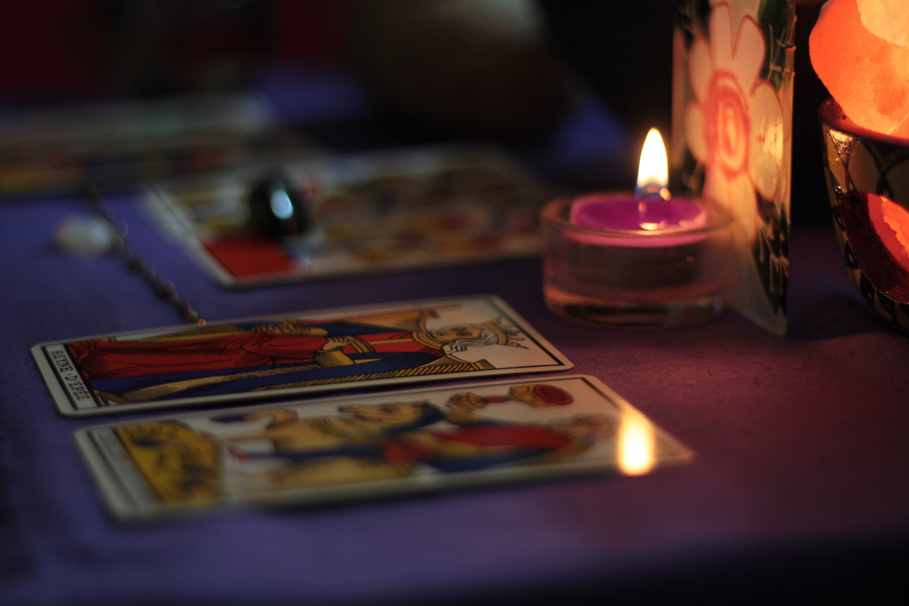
distance from the spot at 709,81 to the pink tealight candle located at 635,253 (centimetres): 6
viewer distance to the tarot card located at 371,444 (centimetres): 30
the spot at 458,399 depth estimate (centimetres): 33
the pink tealight candle or the white bead farther away: white bead
the beaded chain camera depth (centimetres): 42
